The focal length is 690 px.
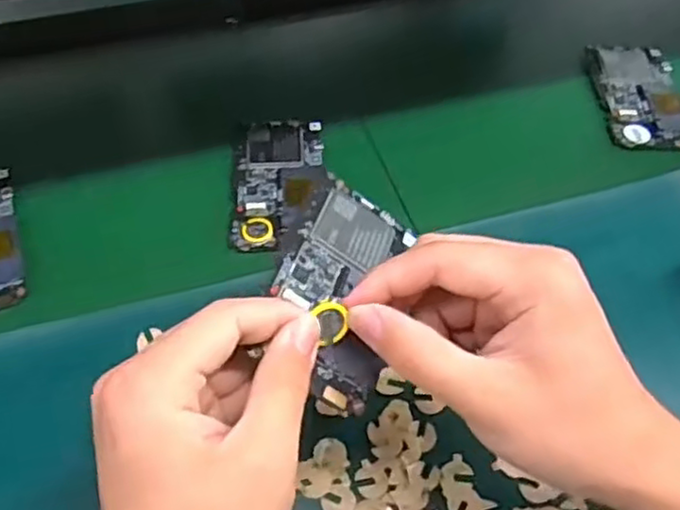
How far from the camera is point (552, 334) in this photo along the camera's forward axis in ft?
0.864

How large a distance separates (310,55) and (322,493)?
516 millimetres

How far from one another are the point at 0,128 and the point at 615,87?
580mm

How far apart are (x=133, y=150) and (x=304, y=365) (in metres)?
0.525

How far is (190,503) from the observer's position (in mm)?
232

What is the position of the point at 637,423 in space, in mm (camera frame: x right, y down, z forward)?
(116, 66, 269)

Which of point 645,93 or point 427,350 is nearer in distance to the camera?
point 427,350

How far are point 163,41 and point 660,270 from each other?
519 mm

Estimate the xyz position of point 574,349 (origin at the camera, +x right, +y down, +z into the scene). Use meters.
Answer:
(0.090, 0.036, 0.264)

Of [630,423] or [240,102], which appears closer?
[630,423]

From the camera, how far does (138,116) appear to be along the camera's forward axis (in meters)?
0.726

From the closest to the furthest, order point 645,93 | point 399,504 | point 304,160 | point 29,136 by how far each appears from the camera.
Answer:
1. point 399,504
2. point 304,160
3. point 645,93
4. point 29,136

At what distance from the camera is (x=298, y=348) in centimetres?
28.0

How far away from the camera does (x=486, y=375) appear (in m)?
0.269

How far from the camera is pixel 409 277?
11.24 inches

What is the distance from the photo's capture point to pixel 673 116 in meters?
0.541

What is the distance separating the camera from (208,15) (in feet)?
2.310

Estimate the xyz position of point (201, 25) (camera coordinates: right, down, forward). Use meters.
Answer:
(-0.142, -0.236, 0.707)

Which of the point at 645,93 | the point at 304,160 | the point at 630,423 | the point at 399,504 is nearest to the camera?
the point at 630,423

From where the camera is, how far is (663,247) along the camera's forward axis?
44.7cm

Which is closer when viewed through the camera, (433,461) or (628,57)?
(433,461)

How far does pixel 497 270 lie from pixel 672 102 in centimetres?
36.1

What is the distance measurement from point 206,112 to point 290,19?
13.3cm
